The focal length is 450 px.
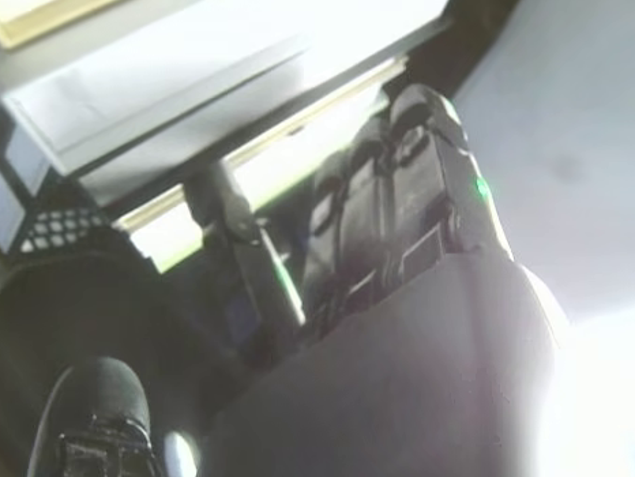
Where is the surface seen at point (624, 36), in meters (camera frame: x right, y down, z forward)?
(0.150, -0.099, 0.230)

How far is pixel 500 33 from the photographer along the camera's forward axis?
0.945ft

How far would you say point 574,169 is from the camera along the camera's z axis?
0.29m

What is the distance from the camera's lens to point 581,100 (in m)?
0.26

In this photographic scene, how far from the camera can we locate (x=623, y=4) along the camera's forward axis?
224mm

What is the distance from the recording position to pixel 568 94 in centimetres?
26.8

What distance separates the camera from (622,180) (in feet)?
0.87

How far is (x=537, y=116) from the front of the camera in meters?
0.29

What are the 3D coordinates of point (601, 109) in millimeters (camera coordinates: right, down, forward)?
(155, -70, 256)

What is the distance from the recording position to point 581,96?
0.858 feet

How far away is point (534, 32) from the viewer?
0.877ft
